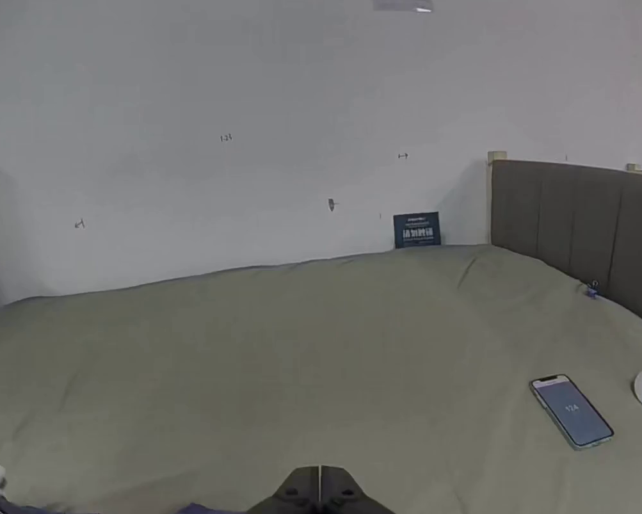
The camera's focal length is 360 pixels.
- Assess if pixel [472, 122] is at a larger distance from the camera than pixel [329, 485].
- Yes
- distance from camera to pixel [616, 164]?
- 4.3ft
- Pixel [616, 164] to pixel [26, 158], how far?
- 8.4ft
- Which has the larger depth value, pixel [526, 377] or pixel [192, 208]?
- Pixel [192, 208]
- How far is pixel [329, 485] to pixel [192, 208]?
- 4.2ft
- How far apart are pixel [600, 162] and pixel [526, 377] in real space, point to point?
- 4.6ft
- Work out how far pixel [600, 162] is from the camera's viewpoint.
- 4.3ft
